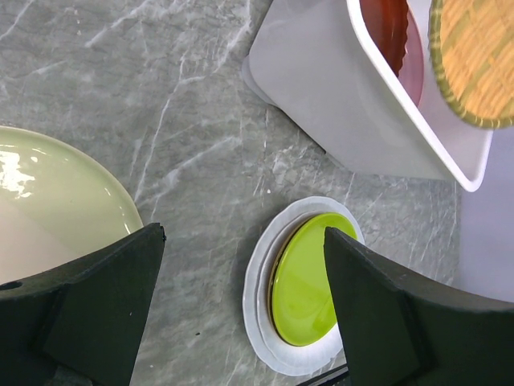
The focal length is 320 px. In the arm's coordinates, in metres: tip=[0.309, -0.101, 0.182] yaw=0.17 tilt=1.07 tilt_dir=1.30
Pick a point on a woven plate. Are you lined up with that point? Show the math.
Woven plate: pixel (471, 31)
Where the gripper would land if lowered vertically: (138, 219)
Gap right in the picture ~ 0.180 m
Gap up in the picture ~ 0.145 m
Picture right, in the arm's axes = (cos(yaw), sin(yaw)) = (cos(0.17), sin(0.17)) = (0.986, 0.169)
Picture up, in the arm's axes = (-sin(yaw), cos(yaw)) = (-0.169, 0.986)
Move = gap right * picture right + gap up * picture up = 0.180 * (0.986, 0.169) + 0.145 * (-0.169, 0.986) = (0.153, 0.173) m
Target = tip + move = (0.309, -0.101) + (0.153, 0.173) = (0.462, 0.072) m
Length of the move = sqrt(0.153**2 + 0.173**2) = 0.231 m
Lined up (within 0.02 m)? 0.231 >= 0.02, so no
